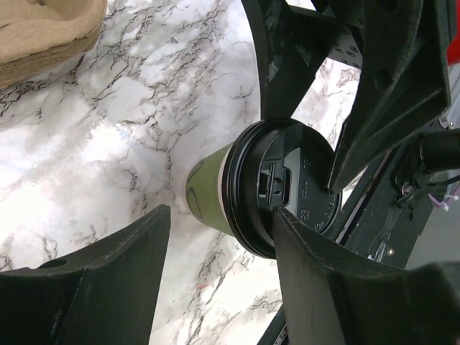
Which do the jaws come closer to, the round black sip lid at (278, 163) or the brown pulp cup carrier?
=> The round black sip lid
